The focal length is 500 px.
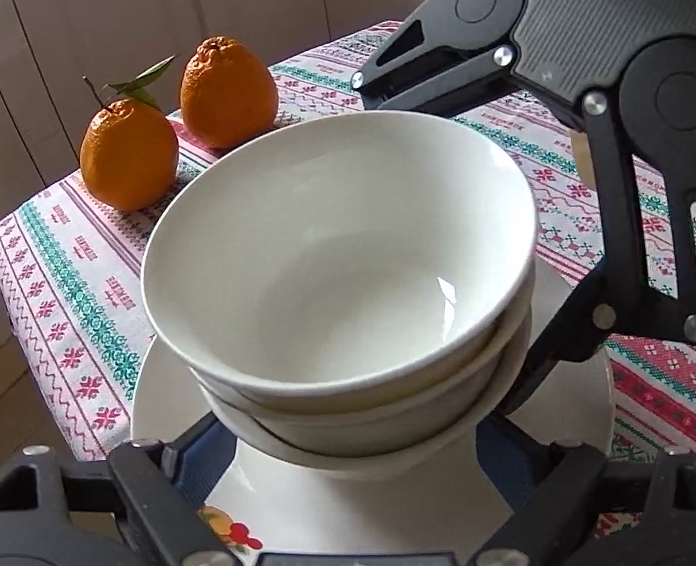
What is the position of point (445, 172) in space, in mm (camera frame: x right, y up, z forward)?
(30, 35, 153)

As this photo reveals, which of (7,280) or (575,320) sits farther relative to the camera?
(7,280)

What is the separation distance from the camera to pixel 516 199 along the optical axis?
0.429ft

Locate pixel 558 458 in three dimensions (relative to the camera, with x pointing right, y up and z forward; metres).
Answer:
(0.047, -0.039, 0.100)

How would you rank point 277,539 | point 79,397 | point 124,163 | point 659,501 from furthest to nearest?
point 124,163, point 79,397, point 277,539, point 659,501

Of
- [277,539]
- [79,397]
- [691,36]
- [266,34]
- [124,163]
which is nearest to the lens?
[691,36]

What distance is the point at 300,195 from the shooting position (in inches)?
6.51

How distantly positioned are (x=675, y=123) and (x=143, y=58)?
104.9 centimetres

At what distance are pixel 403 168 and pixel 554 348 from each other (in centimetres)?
7.5

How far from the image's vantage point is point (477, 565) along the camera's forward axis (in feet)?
0.185

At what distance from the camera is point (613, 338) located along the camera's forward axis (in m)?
0.226

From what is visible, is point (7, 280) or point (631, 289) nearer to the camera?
point (631, 289)

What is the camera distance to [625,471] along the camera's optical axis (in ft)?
0.306

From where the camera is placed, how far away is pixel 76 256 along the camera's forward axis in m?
0.324

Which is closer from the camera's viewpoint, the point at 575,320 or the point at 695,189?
the point at 695,189

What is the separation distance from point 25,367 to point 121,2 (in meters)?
0.823

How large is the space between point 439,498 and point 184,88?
338 millimetres

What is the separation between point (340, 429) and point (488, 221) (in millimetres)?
76

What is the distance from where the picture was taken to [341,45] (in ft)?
1.815

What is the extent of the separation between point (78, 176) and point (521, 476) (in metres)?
0.449

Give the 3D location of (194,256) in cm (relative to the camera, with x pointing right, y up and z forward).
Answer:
(-4.4, 0.8, 14.0)

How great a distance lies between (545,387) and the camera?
7.31 inches

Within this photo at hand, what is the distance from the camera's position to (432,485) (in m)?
0.170
